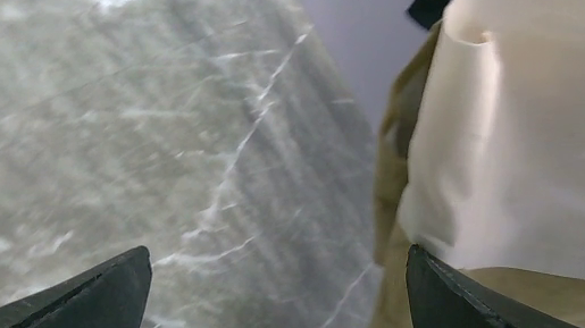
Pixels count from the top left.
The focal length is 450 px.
**Horizontal alignment with the underwear near x=531, y=136 requires moving which way, left or right?**
Hmm, right.

